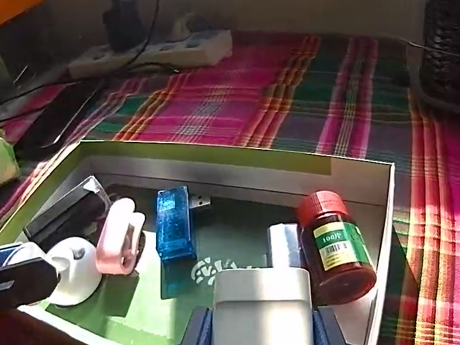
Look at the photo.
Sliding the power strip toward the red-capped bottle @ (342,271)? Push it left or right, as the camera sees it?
right
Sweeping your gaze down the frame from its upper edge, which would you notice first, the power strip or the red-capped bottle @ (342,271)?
the power strip
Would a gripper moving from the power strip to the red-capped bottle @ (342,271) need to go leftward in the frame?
no
